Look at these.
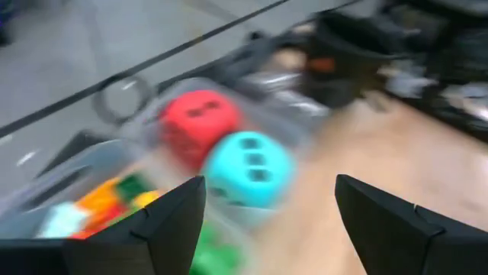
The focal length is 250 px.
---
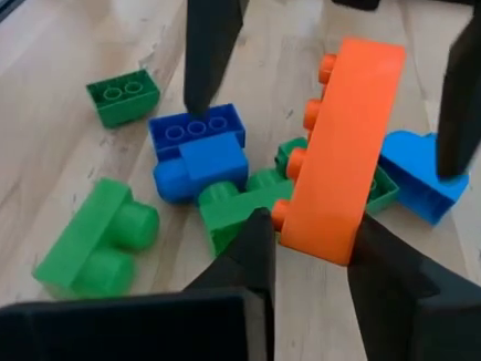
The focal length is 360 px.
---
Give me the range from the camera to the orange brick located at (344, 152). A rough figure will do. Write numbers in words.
ninety-seven millimetres
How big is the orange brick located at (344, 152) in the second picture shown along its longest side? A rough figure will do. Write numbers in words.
sixty-three millimetres
